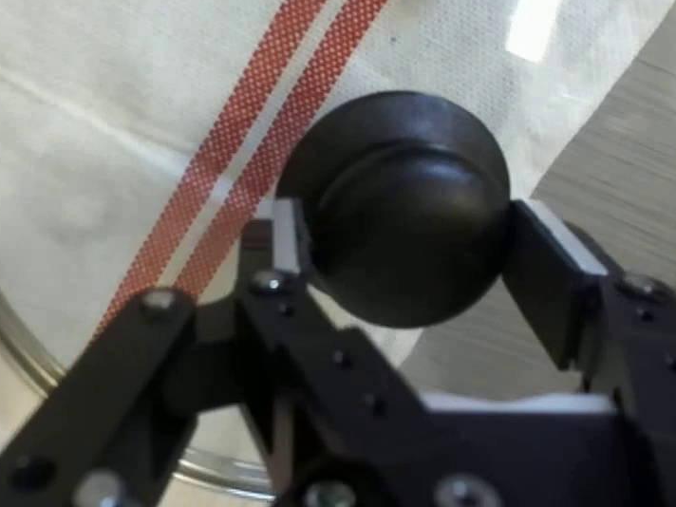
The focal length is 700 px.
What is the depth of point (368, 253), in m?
0.156
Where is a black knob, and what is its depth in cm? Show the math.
Position in the image: (412, 232)
Edge pixels: (360, 97), (448, 319)
Span in pixels = √((448 - 360)² + (319 - 97)²) = 239 px
Real span ≈ 5.6 cm
Depth = focal length · real span / span in pixels = 700 · 5.6 / 239 = 16.4 cm
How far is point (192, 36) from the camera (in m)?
0.199
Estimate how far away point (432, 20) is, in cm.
20.0
